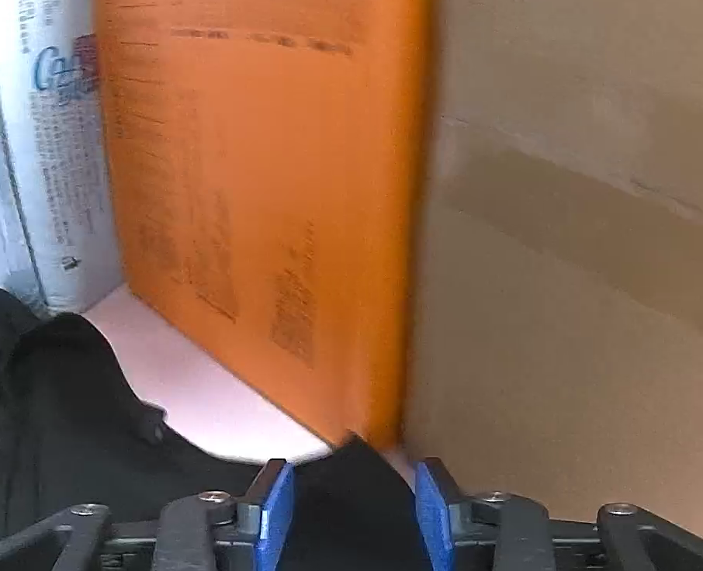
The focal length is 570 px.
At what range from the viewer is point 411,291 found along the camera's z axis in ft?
0.651

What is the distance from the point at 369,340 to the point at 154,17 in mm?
163

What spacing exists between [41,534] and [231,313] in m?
0.189

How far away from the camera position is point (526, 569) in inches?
2.74

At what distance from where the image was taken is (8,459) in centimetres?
21.3

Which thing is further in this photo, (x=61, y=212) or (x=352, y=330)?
(x=61, y=212)

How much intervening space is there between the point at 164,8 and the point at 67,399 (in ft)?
0.579

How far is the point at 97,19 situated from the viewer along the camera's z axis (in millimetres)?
257

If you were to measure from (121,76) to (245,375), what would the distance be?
16.0 cm

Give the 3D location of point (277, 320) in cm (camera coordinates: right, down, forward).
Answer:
(-3.0, 1.4, 23.7)

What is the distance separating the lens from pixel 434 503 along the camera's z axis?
0.104 m

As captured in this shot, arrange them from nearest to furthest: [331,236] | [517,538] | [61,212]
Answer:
[517,538] < [331,236] < [61,212]

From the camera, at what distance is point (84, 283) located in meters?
0.322

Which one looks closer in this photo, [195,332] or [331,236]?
[331,236]

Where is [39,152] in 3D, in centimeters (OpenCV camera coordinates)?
(-16.3, -7.3, 26.9)

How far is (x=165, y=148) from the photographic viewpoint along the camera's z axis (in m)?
0.252

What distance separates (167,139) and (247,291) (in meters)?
0.079

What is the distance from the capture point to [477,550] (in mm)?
88

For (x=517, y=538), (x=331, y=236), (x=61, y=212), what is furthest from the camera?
(x=61, y=212)

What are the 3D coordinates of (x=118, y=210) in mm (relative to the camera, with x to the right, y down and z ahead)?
(-135, -45, 317)

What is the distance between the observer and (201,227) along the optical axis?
0.254 meters

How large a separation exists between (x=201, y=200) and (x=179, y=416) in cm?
9.8

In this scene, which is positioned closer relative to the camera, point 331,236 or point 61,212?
point 331,236
